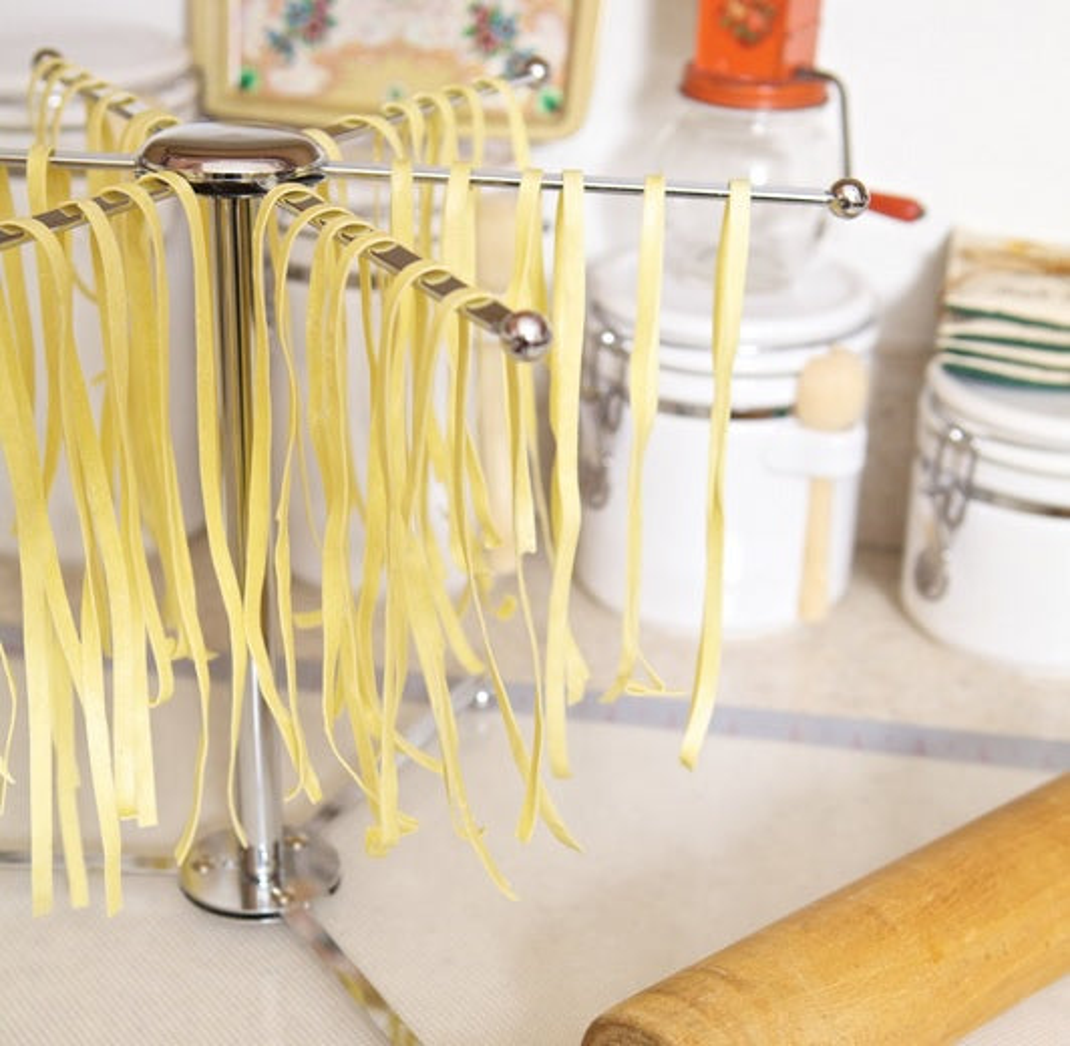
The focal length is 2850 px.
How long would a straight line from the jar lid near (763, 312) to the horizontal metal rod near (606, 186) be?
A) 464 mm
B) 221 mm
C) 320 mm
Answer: C)
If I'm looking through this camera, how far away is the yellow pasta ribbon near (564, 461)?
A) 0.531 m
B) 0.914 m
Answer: B)
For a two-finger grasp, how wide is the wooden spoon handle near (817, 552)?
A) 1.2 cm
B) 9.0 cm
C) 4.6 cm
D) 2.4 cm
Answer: A)
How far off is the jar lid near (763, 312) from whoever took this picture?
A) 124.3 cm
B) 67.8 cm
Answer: A)
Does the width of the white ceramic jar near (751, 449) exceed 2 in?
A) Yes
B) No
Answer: A)
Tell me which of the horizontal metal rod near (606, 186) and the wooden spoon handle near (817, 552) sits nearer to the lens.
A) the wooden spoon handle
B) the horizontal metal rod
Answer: B)
